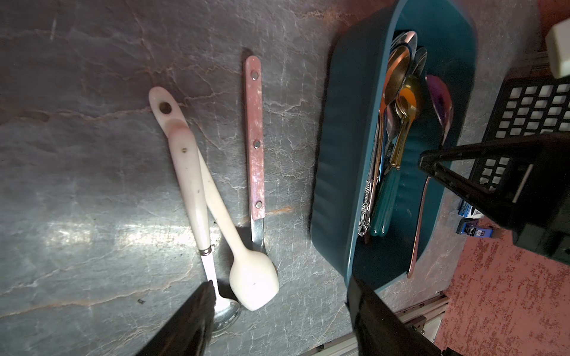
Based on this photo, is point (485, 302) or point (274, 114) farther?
point (485, 302)

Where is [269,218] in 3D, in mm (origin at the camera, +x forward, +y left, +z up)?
(189, 12, -37)

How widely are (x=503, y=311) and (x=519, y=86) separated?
0.57 metres

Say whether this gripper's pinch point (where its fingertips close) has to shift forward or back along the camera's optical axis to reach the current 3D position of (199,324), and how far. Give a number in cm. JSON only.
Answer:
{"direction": "back", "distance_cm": 1.8}

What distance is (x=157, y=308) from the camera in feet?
0.50

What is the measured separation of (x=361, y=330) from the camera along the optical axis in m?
0.08

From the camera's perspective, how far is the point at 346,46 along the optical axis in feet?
0.53

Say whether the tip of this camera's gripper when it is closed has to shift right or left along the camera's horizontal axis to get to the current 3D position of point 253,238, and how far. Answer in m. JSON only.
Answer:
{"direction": "left", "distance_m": 0.025}

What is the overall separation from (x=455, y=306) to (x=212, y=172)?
2.909ft

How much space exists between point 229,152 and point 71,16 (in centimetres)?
10.1

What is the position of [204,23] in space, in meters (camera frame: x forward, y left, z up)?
(0.127, 0.049, 0.091)

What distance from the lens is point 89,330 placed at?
0.428 ft

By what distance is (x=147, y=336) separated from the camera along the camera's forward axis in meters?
0.15

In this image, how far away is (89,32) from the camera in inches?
3.98

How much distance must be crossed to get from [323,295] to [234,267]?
163 mm

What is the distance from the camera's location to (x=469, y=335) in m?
0.62

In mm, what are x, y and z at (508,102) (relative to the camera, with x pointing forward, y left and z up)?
(449, -507, 156)

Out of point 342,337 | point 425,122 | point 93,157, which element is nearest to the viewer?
point 93,157

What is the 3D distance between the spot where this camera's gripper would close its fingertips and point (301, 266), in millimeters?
143

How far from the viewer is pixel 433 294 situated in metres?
0.55

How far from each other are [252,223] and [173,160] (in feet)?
0.25

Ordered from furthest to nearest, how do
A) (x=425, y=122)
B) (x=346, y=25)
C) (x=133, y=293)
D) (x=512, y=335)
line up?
(x=512, y=335), (x=425, y=122), (x=346, y=25), (x=133, y=293)

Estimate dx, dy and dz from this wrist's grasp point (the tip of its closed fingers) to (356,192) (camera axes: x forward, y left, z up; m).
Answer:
(0.053, -0.055, 0.039)

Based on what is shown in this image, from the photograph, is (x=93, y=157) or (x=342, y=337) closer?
(x=93, y=157)

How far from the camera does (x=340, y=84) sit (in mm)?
165

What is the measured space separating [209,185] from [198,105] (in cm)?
5.2

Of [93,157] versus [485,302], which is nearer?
[93,157]
